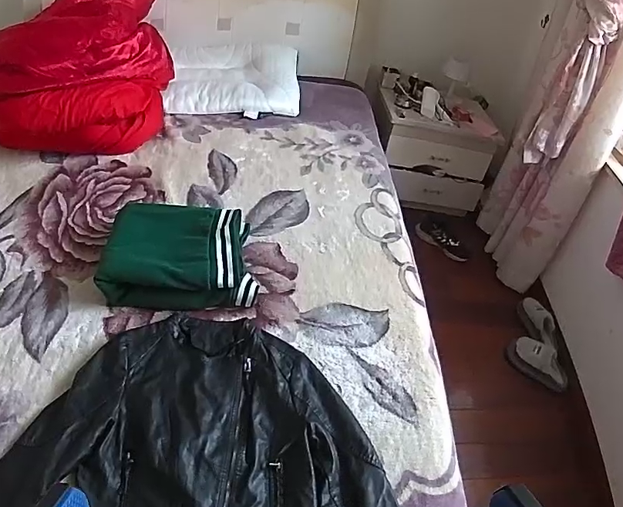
Need depth of the spot at (x=149, y=292) from the camera. The camera is 0.724 metres from the spot at (x=149, y=292).
By what amount is the spot at (x=395, y=93) deeper than the spot at (x=604, y=76)? Around 0.497 metres deeper.
How far is the spot at (x=523, y=48) from where the picture was taken? The depth is 1.457 metres.
Tell me the distance from the camera to the spot at (x=110, y=420). Its depth is about 0.563 metres.
